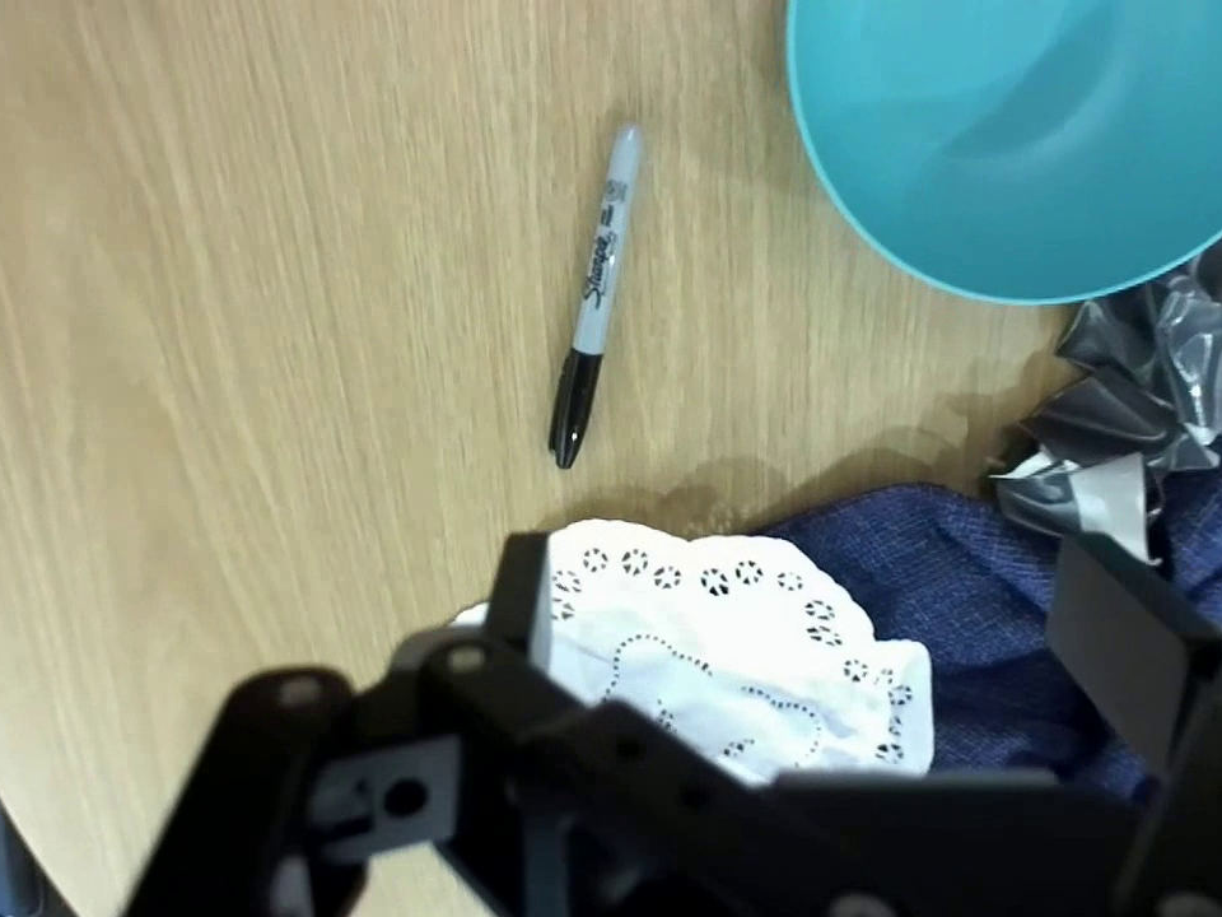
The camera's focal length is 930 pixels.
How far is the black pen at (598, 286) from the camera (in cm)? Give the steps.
Physical size ≈ 13.5 cm
Edges: (559, 466), (634, 125)
Apparent size = √((634 - 559)² + (466 - 125)²) = 349 px
Depth = focal length · physical size / apparent size = 930 · 13.5 / 349 = 36.0 cm
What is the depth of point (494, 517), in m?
0.400
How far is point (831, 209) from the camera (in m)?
0.360
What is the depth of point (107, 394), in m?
0.369
